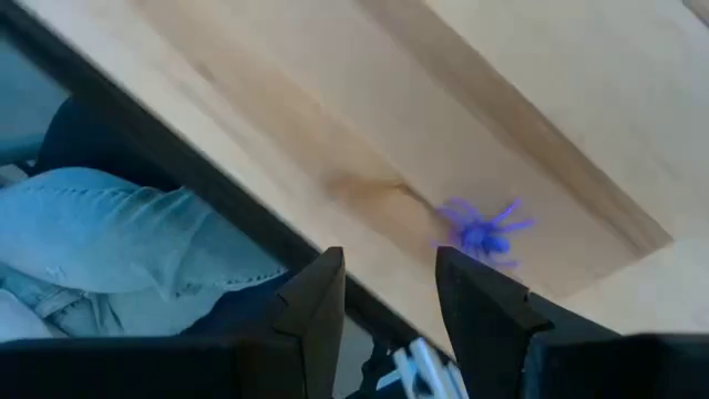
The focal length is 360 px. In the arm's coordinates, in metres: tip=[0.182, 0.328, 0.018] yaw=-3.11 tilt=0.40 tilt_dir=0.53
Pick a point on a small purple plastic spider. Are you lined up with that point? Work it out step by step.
Small purple plastic spider: pixel (476, 237)
Spot straight below the gripper: (414, 215)
Offset right in the picture ≈ 0.023 m
Offset up in the picture ≈ -0.005 m
Picture right, in the arm's axes = (cos(yaw), sin(yaw)) = (cos(-3.11), sin(-3.11)) = (-1.000, -0.032)
Picture up, in the arm's axes = (-sin(yaw), cos(yaw)) = (0.032, -1.000)
Move = offset right * picture right + offset up * picture up = 0.023 * (-1.000, -0.032) + (-0.005) * (0.032, -1.000) = (-0.023, 0.004) m
Target = tip + move = (0.182, 0.328) + (-0.023, 0.004) = (0.159, 0.332) m
Distance to move = sqrt((-0.023)^2 + 0.004^2) = 0.023 m
Lined up (within 0.02 m)? 0.023 >= 0.02, so no
